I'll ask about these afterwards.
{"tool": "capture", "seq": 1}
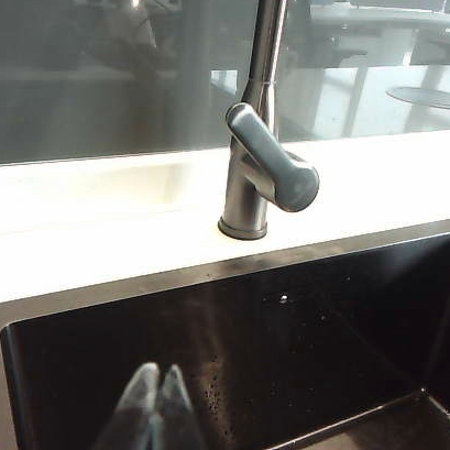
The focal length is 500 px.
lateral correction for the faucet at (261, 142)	right by 4.3 cm
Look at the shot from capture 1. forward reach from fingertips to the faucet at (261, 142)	26.1 cm
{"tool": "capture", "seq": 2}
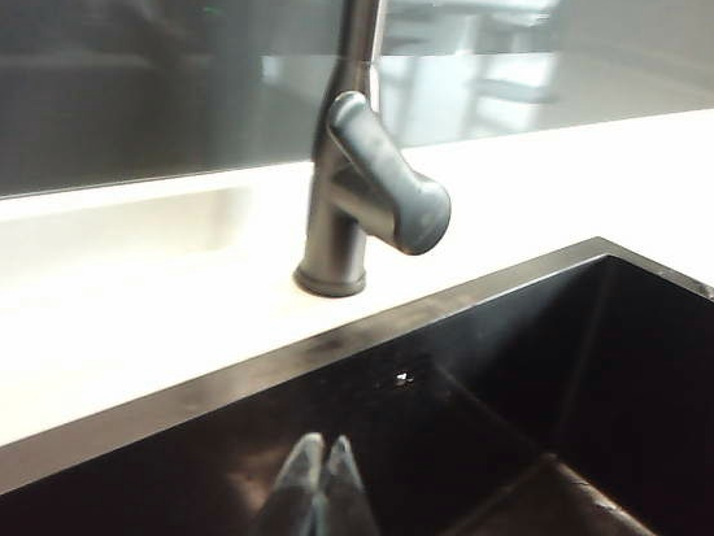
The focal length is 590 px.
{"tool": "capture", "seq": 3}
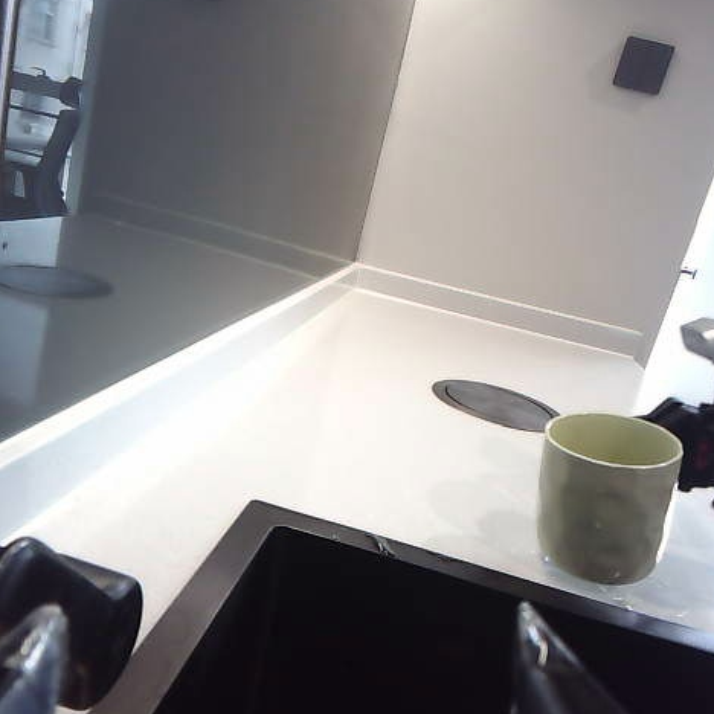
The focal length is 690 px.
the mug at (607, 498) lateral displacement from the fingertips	right by 17.1 cm
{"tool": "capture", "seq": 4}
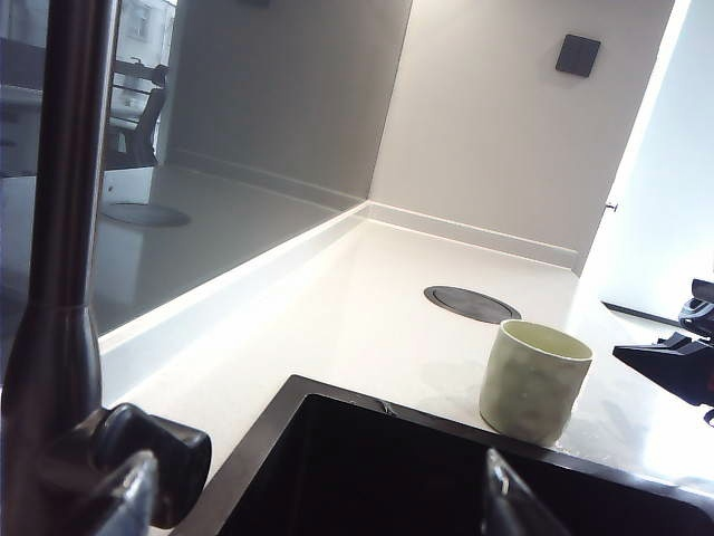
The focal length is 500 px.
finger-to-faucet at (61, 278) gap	17.0 cm
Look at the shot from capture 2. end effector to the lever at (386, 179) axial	19.1 cm
